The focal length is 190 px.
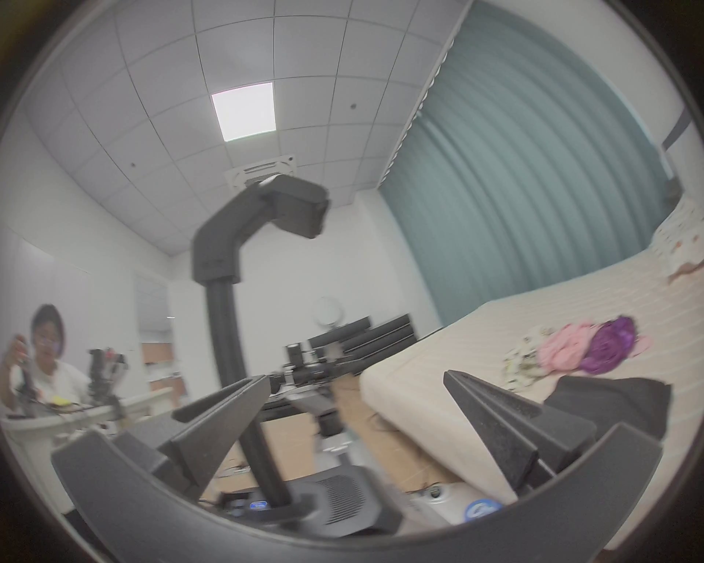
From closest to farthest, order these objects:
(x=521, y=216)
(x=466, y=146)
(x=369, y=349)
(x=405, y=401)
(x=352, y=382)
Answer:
(x=405, y=401) → (x=521, y=216) → (x=466, y=146) → (x=352, y=382) → (x=369, y=349)

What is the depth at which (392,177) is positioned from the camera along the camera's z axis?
291.2cm

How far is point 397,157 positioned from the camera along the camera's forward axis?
102.75 inches

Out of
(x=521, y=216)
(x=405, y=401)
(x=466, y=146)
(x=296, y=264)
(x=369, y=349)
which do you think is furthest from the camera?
(x=296, y=264)

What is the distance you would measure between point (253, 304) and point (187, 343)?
1394 mm

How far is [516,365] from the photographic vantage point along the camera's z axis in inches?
17.28

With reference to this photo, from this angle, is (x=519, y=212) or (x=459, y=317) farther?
(x=459, y=317)

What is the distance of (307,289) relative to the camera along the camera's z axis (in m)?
3.11

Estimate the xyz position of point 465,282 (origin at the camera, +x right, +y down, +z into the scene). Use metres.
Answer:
(1.501, 0.008, 2.274)

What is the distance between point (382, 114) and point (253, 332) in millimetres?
3611

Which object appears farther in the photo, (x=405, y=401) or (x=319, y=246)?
(x=319, y=246)

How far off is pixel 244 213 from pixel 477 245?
2.37 meters

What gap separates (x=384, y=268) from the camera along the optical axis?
3260mm

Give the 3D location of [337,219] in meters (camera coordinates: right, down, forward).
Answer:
(-0.270, -1.194, 3.514)

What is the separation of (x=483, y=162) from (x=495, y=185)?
0.27m

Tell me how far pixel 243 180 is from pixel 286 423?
285.6cm

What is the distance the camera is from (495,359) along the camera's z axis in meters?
0.64

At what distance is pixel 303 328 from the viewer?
294.5 cm

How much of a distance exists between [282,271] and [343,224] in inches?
56.68

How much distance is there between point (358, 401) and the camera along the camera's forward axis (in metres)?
1.71

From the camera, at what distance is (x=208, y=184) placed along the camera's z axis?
1826 millimetres

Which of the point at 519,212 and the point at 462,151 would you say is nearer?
the point at 519,212

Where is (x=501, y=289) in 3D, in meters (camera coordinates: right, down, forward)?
(1.683, 0.085, 1.787)
